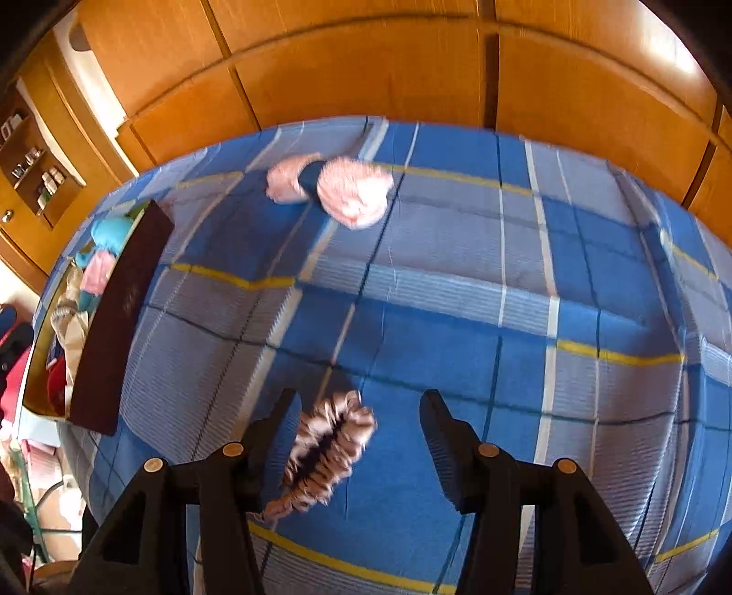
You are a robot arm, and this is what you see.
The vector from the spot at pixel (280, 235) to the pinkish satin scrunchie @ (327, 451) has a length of 177 millimeters.
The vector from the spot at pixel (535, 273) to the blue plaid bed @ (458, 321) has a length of 75 millimeters.
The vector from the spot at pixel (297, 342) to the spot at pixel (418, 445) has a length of 95 millimeters.
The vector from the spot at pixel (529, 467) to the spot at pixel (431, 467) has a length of 71 millimeters.
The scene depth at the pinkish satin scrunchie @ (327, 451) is 129 millimeters.
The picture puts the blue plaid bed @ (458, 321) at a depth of 166 millimeters.
